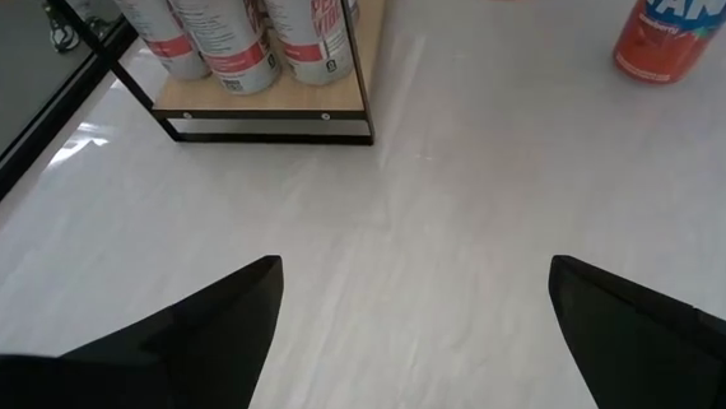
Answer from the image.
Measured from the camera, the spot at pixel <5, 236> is 38.4 centimeters away.
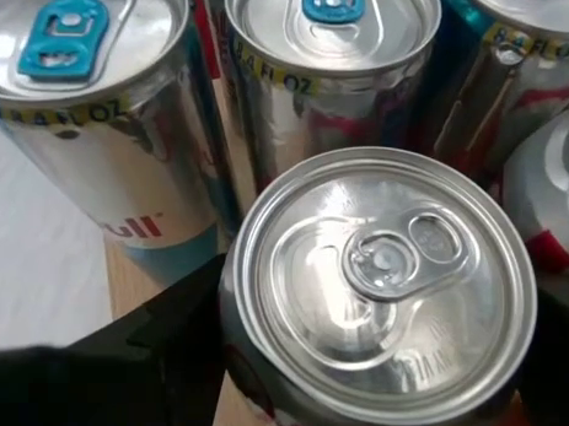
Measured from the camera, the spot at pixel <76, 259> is 26.0 centimeters away.
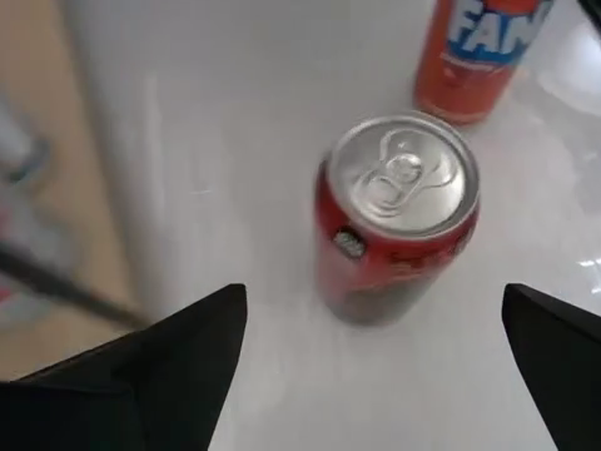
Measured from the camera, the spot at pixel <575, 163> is 28.0 centimeters away.
